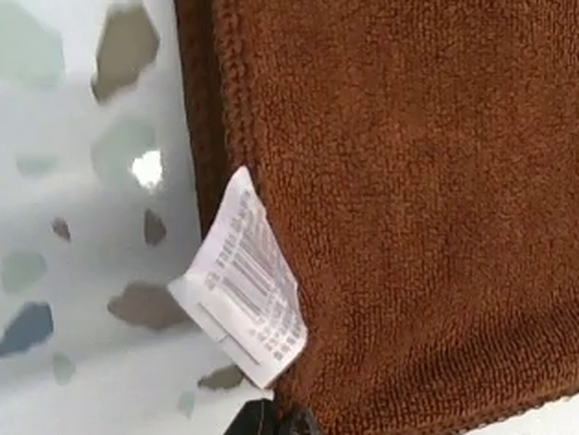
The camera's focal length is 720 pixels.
(1) So how far is the point at (30, 131) from the point at (233, 408) (meters)?
Solution: 0.09
(2) So how far is the point at (576, 72) from the point at (502, 34) (meters)?
Solution: 0.03
(3) So how far is the point at (242, 340) from the point at (439, 139) (meters)?
Solution: 0.07
